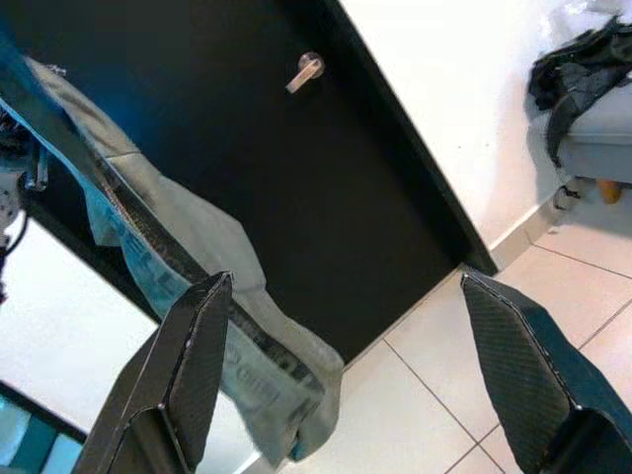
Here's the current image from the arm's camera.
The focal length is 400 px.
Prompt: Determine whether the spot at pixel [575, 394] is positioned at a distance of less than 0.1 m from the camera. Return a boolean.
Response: True

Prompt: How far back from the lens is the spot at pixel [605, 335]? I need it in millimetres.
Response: 911 mm.

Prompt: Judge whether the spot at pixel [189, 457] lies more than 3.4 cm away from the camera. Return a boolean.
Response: True

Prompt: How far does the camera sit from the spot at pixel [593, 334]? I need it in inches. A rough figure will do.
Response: 37 in.

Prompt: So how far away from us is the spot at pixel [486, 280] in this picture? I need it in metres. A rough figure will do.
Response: 0.11 m.

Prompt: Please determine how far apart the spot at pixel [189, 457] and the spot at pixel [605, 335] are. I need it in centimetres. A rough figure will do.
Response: 109 cm.

